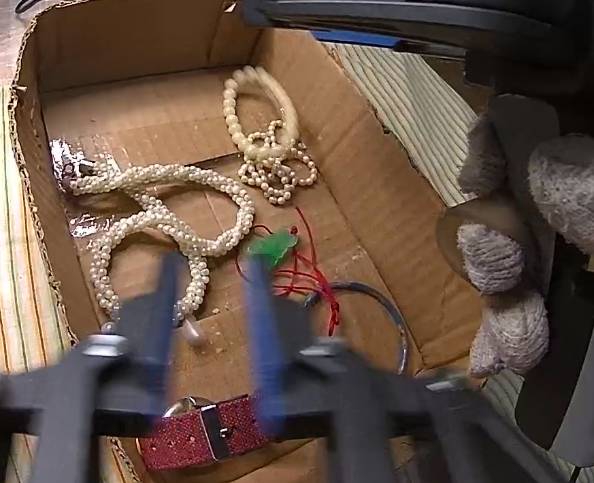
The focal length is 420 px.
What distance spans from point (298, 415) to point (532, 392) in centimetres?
8.9

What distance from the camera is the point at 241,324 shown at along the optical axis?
202 millimetres

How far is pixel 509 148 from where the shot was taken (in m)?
0.106

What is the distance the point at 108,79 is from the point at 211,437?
21.9cm

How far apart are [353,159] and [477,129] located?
133 mm

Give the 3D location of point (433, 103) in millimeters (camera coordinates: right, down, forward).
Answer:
(130, -119, 358)

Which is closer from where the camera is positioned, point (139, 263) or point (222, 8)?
point (139, 263)

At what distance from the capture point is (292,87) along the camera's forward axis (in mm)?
265

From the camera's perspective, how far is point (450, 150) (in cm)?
33.5

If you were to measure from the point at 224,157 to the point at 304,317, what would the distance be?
0.164 meters

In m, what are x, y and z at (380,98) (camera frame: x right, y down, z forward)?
(0.072, -0.114, 0.330)

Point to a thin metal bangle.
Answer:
[382,301]

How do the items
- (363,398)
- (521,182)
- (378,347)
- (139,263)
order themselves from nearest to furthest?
(363,398), (521,182), (139,263), (378,347)

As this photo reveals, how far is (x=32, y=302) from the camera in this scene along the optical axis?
0.168 meters

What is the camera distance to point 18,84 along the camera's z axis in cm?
14.7

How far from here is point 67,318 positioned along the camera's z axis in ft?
0.391

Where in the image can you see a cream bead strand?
[268, 131]

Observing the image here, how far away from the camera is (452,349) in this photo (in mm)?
216

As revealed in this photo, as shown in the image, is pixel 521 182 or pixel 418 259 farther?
pixel 418 259

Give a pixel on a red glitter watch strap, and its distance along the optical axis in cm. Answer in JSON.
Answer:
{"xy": [203, 431], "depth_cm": 12.2}

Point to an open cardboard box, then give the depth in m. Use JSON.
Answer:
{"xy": [47, 50], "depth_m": 0.187}

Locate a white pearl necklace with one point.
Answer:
(169, 206)
